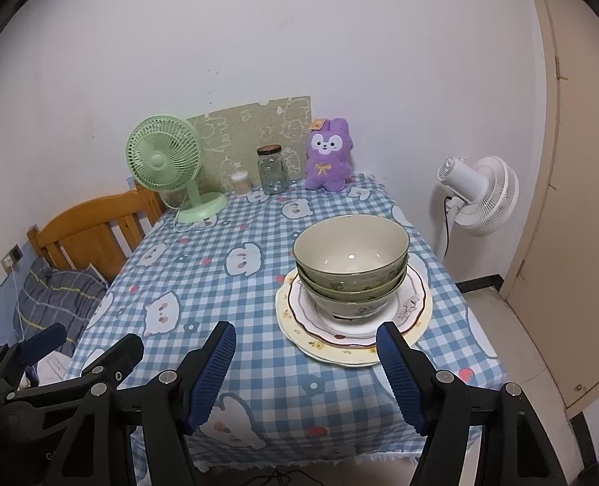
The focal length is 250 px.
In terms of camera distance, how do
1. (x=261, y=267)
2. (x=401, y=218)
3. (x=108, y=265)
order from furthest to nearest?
(x=108, y=265)
(x=401, y=218)
(x=261, y=267)

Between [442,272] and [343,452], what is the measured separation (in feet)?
1.137

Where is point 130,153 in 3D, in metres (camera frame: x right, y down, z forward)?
(-0.439, -0.242, 0.525)

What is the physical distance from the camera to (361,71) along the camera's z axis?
0.633 meters

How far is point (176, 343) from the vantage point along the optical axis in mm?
335

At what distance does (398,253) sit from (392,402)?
17.0cm

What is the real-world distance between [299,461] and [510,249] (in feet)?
4.554

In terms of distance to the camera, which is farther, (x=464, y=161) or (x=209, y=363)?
(x=464, y=161)

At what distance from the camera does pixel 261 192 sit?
0.780 metres

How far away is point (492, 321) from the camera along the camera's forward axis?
1001 mm

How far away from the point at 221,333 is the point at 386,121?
2.686 feet

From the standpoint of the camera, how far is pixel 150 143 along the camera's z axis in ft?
1.663

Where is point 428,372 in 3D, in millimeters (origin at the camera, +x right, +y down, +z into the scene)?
(48, 47, 77)

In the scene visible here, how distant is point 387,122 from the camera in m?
0.726

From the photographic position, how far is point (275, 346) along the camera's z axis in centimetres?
31.8

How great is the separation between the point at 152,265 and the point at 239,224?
23.7cm

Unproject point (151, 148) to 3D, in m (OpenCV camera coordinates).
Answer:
(-0.359, -0.235, 0.513)

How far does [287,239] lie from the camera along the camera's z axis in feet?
1.761

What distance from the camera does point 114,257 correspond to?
907 mm

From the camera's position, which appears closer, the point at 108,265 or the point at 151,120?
the point at 151,120

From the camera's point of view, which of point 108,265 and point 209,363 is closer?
point 209,363

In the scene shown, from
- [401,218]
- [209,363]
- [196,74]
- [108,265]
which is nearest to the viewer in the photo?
[209,363]

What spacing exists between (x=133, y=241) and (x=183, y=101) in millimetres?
574
